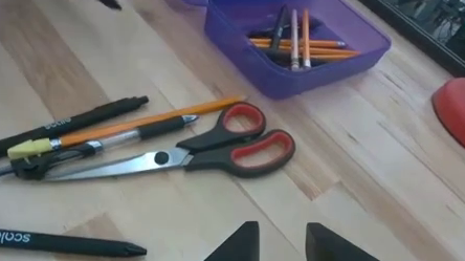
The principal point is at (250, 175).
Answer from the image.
Using the camera axes x right, y up, z forward, what are the x, y, z coordinates of the scissors in centimeters? -> (-3.1, 2.0, 27.0)
